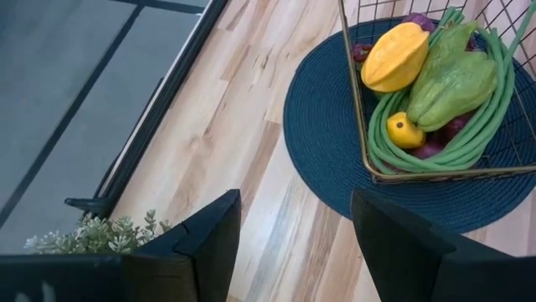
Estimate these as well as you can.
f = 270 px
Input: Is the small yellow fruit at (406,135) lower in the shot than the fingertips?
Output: no
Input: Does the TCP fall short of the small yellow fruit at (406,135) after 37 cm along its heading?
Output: no
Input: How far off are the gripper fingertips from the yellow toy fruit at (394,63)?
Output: approx. 30.4 cm
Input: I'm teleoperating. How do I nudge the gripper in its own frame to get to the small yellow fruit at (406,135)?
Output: 15.5 cm right, 3.6 cm down, 22.2 cm forward
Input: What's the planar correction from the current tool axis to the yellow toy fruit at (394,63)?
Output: 14.5 cm right, 4.6 cm up
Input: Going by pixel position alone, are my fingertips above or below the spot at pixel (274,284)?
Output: above
